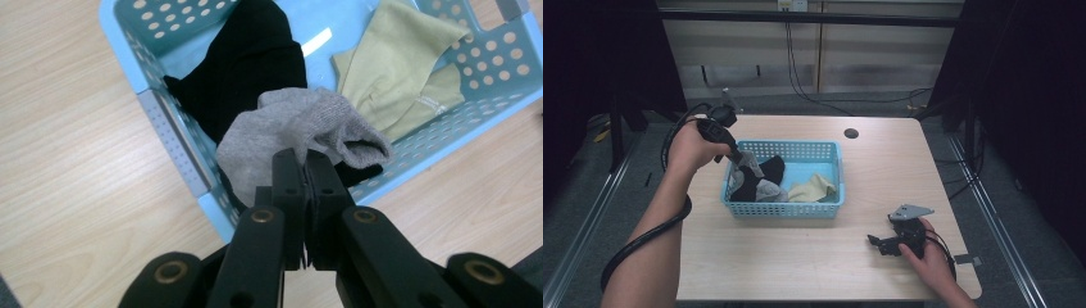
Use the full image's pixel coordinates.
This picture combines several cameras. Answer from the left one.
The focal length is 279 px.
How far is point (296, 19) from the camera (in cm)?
27.5
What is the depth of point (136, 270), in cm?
26.1
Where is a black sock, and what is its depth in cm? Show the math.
Location: (247, 71)
Endpoints: (180, 103), (290, 32)
Apparent span = sqrt((290 - 180)^2 + (103 - 32)^2) = 131 px
Actual span ≈ 12.1 cm
Distance from the camera = focal length * actual span / apparent span = 279 * 12.1 / 131 = 25.8 cm
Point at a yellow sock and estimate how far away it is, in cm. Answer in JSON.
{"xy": [400, 71], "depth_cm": 28.1}
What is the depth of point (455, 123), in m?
0.249
